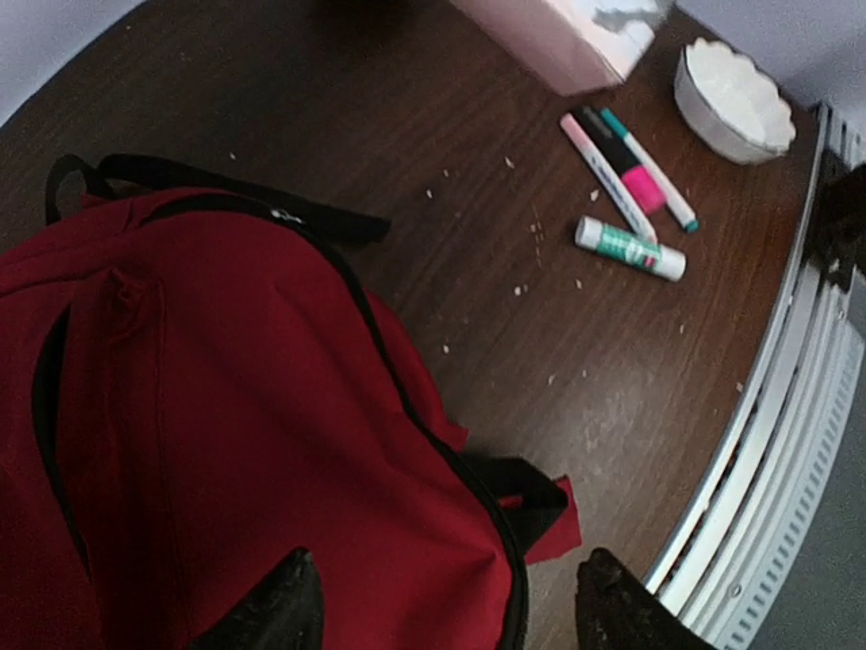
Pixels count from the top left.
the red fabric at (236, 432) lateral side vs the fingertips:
Left.
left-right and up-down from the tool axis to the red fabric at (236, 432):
9.8cm to the left and 3.1cm down.
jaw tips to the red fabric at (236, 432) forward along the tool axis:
9.2cm.
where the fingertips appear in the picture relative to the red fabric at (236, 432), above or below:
Below.
